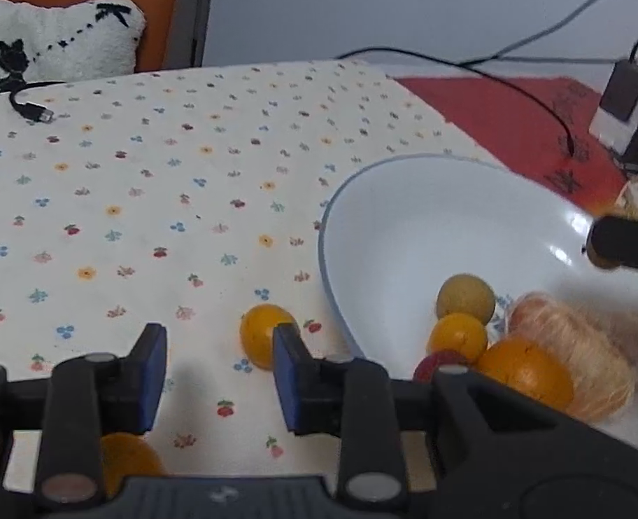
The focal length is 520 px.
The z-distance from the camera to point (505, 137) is 46cm.
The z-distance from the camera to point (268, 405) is 20cm.
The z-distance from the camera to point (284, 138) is 35cm.
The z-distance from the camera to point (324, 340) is 23cm.
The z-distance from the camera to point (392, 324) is 24cm.
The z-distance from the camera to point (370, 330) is 21cm.
